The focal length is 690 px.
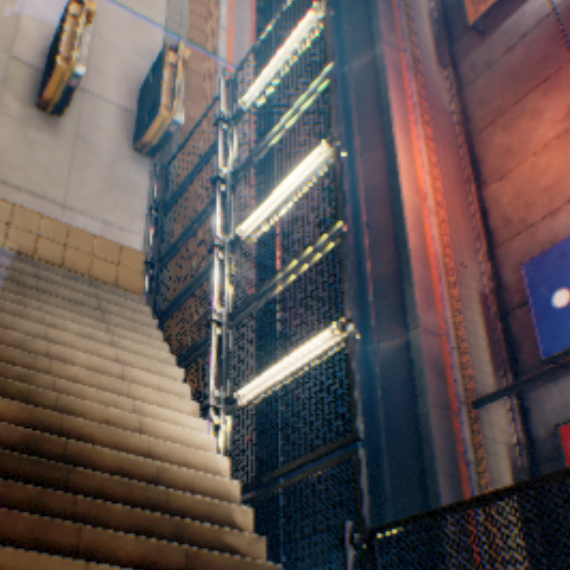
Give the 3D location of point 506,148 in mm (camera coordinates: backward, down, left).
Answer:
(-20602, -3435, -5697)

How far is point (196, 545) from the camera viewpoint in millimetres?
6064

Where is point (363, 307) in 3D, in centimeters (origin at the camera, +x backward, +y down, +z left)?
(-1782, 69, -180)

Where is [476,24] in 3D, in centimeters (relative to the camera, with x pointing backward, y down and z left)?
(-2328, -751, -540)

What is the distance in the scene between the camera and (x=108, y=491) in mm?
6046

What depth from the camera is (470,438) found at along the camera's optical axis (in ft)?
51.2

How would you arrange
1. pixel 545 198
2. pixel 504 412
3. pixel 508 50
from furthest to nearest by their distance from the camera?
1. pixel 508 50
2. pixel 545 198
3. pixel 504 412

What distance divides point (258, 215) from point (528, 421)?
10017mm

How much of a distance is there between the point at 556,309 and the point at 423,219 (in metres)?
4.12

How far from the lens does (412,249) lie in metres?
17.9

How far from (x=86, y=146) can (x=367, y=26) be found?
13.2m

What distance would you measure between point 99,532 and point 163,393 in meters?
3.28

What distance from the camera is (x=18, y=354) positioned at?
754 centimetres

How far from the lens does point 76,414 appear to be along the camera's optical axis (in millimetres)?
7072

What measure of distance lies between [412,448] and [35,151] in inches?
387

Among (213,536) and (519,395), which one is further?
(519,395)

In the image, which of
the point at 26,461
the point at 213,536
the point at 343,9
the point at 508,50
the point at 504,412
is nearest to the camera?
the point at 26,461

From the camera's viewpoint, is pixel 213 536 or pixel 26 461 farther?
pixel 213 536

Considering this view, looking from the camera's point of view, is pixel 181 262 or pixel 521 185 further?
pixel 521 185

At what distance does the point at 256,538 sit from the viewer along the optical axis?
6.50m

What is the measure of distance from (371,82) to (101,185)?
459 inches

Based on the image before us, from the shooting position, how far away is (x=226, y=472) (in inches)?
297

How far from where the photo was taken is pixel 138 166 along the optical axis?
13.6 meters
